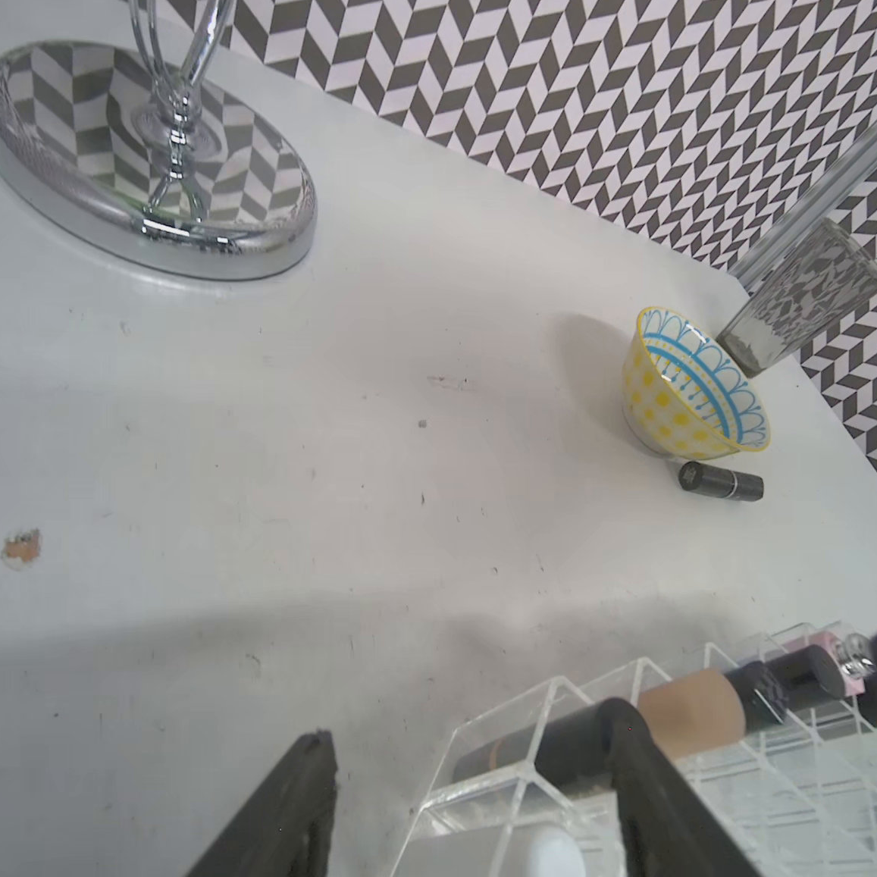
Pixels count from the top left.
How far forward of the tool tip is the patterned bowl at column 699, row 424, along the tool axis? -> 23.2cm
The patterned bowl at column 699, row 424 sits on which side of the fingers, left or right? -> right
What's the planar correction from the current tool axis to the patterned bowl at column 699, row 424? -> right by 15.4cm / down by 3.9cm
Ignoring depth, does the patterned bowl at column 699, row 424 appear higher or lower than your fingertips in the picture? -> higher
